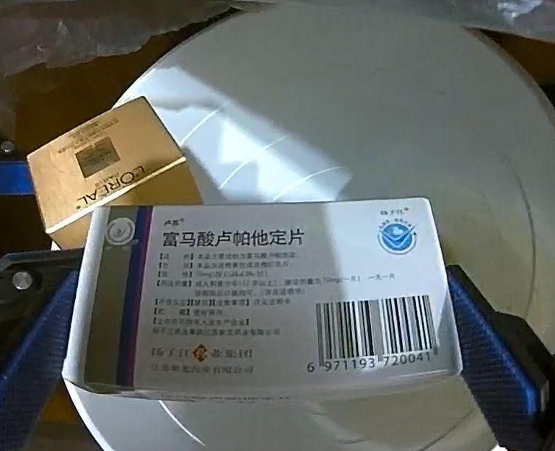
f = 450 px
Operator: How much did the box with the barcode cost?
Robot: I can't tell its price from the photo.
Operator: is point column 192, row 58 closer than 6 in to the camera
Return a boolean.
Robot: False
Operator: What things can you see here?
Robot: Two boxes, a round white surface, gripper jaws and some clear plastic
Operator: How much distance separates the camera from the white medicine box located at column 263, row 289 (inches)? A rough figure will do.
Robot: 4 in.
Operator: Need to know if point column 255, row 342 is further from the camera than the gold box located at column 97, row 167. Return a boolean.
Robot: False
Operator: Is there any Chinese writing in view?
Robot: Yes, there is Chinese writing printed on a box.
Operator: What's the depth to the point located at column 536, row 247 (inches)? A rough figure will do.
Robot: 7 in.
